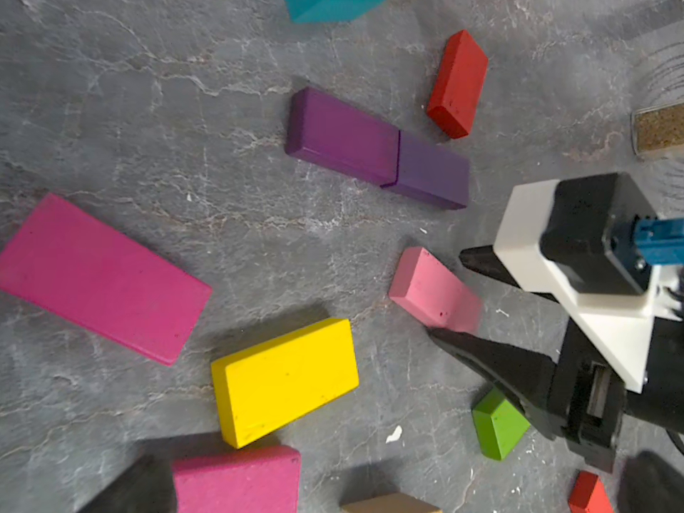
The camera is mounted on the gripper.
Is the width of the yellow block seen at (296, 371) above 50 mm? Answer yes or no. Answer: no
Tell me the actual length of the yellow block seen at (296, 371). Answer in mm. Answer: 61 mm
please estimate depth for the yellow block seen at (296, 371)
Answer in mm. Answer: 198 mm
